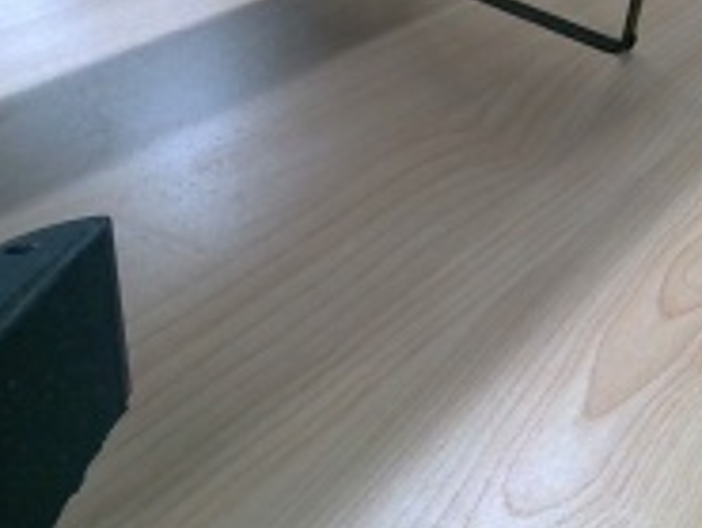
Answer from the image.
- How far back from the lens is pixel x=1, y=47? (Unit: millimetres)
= 451
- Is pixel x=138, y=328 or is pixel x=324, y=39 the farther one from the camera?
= pixel x=324, y=39
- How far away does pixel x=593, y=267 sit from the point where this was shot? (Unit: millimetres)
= 343
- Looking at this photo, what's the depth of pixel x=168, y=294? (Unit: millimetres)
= 316
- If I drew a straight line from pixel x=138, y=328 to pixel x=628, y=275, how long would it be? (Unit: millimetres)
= 196
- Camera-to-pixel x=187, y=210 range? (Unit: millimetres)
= 354
